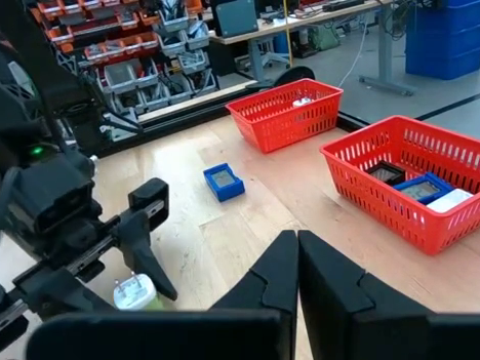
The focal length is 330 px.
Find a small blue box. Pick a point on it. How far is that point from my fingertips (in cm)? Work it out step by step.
Where the fingertips would meet: at (296, 242), depth ≈ 10.9 cm
Small blue box: at (226, 185), depth ≈ 40.2 cm
Forward = object depth − fingertip depth = 40.2 − 10.9 = 29.3 cm
Right of the fingertips ≈ -5.6 cm
Down from the fingertips ≈ -1.9 cm
Straight-line distance = √(forward² + right² + down²) = √(29.3² + (-5.6)² + (-1.9)²) = 29.9 cm
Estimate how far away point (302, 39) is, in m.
3.800
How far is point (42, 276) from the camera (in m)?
0.241
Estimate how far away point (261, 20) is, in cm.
216.6
